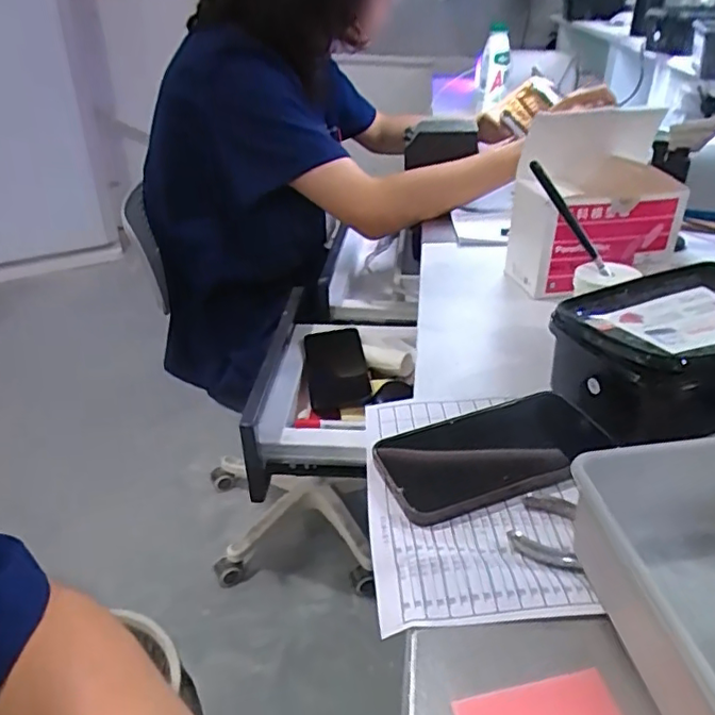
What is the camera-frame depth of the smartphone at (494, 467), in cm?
44.2
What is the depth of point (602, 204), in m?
0.610
